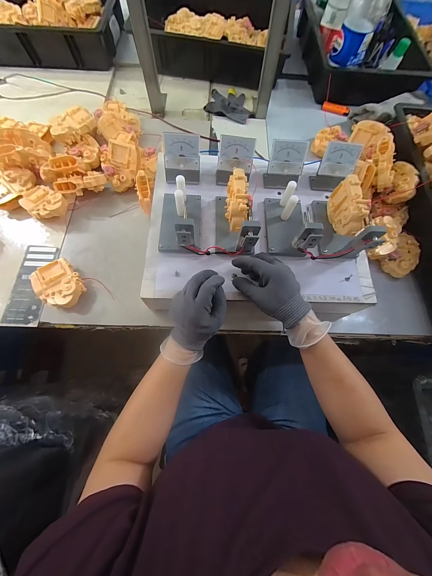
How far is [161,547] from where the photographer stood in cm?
16.2

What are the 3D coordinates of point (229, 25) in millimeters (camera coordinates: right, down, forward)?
(43, -844, 719)

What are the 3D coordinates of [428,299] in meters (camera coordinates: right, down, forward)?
(0.431, 0.023, 0.453)

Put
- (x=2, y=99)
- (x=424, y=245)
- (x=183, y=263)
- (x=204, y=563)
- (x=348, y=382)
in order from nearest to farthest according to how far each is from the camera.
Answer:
(x=204, y=563) < (x=348, y=382) < (x=183, y=263) < (x=424, y=245) < (x=2, y=99)

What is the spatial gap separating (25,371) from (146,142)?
3.306 ft

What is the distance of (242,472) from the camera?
0.712 feet

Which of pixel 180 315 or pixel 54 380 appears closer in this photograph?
pixel 180 315

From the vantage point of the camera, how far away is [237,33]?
71.9cm

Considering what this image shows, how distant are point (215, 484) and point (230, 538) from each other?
1.69 inches

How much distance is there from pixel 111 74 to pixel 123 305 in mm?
758

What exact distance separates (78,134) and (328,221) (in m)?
0.59

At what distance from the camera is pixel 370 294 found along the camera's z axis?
0.38 m

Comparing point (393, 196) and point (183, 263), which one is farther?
point (393, 196)

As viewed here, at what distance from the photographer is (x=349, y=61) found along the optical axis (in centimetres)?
58.8

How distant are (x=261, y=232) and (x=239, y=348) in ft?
2.31

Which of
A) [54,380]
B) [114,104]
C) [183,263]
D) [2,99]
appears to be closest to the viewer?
[183,263]

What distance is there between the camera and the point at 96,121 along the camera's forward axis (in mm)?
540

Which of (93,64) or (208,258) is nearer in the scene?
(208,258)

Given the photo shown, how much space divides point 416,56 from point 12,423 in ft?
4.64

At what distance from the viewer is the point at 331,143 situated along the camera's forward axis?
406mm

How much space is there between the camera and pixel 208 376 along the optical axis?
0.52 metres

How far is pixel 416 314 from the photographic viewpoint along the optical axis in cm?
45.2

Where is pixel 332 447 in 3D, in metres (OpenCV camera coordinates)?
(0.133, 0.182, 0.255)
